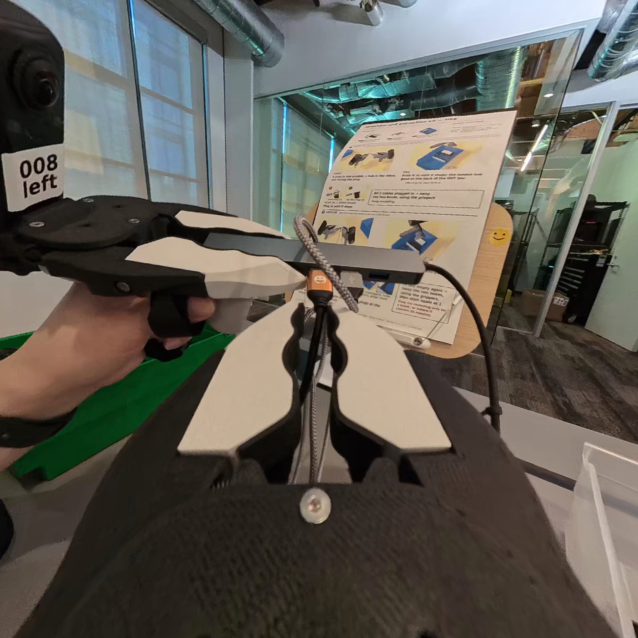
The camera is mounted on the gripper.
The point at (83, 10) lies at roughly 79.7 inches from the camera.
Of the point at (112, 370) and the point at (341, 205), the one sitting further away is the point at (341, 205).
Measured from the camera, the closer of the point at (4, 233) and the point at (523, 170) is the point at (4, 233).
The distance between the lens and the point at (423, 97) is 140.6 inches.
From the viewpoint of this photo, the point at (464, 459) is 2.4 inches away.
